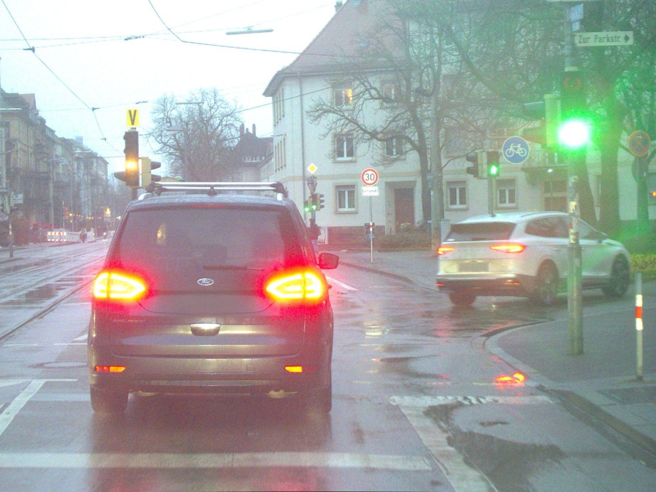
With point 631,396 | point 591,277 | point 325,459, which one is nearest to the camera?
point 325,459

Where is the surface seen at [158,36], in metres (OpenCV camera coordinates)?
(-3.35, -4.13, 27.80)

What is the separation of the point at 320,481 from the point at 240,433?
1068mm

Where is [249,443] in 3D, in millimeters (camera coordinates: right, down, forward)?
(-543, 1346, 9641)

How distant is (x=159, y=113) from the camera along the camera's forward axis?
92.0ft

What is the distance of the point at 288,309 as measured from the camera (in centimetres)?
970

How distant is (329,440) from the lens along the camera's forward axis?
31.9 ft

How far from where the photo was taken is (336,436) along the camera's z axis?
976cm

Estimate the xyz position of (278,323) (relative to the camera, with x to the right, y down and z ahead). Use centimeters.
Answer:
(-34, 53, 964)

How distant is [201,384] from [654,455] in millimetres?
3126

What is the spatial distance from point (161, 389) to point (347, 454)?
4.42ft

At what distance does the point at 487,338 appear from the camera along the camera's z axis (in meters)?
18.4

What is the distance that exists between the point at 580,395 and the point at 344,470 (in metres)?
3.39

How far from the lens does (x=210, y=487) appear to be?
954 cm

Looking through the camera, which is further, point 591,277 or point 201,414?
point 591,277

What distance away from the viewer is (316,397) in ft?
32.0

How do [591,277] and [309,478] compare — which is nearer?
[309,478]

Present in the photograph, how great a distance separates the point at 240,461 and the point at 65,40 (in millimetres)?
19458

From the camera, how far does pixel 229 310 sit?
966 centimetres

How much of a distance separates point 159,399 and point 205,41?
62.3 ft

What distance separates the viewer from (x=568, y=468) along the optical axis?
29.1ft

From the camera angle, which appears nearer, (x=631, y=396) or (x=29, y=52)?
(x=631, y=396)

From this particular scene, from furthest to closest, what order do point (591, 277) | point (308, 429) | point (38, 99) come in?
point (38, 99) → point (591, 277) → point (308, 429)
